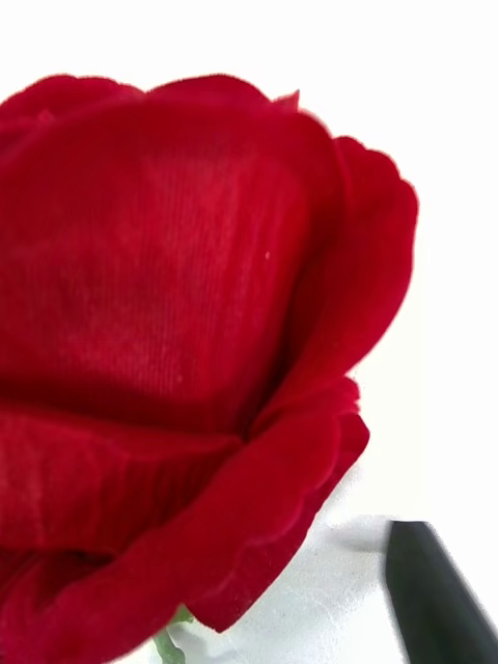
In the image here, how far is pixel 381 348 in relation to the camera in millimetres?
94

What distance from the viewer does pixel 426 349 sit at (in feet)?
0.304

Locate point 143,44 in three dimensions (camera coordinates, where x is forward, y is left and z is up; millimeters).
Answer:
(82, 20, 59)

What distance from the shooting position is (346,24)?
0.078m

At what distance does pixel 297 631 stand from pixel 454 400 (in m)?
0.081

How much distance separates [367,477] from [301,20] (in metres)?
0.102

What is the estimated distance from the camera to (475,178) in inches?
3.28

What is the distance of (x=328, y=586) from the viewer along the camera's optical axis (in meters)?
0.112

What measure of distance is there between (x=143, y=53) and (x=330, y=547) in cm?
12.5

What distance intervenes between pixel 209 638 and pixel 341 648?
3.9cm

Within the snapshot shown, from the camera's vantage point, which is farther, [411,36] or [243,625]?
[243,625]

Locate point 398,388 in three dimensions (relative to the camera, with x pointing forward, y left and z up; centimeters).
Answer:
(9.5, -3.6, -1.3)

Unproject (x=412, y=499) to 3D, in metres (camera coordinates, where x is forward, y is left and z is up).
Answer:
(0.102, -0.043, -0.042)

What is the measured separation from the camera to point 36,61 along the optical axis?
85 mm

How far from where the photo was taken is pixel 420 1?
0.252ft

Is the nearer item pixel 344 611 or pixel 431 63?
pixel 431 63

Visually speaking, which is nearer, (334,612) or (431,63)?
(431,63)

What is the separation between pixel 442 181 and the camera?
0.084 metres

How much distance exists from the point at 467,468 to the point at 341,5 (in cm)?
10.5

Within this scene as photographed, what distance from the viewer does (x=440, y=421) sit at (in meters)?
0.097
